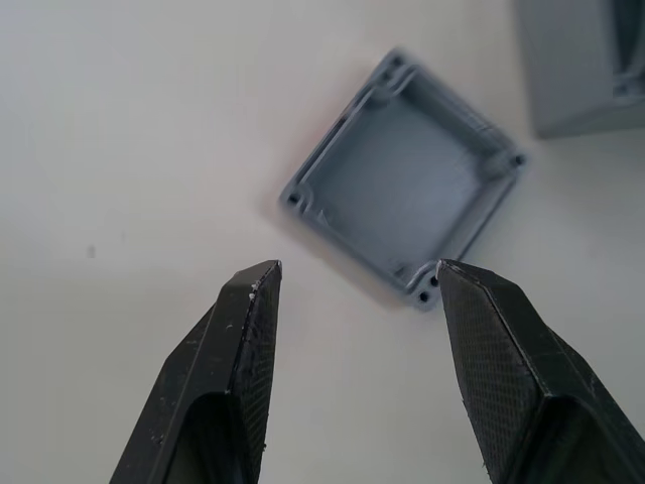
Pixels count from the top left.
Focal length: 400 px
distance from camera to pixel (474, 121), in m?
0.159 m
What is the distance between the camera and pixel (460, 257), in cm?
16.4 cm
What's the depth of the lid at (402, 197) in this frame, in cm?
16.3 cm
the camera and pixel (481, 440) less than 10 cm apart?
Yes
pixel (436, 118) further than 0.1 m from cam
Yes
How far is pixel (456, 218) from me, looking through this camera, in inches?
6.6 in
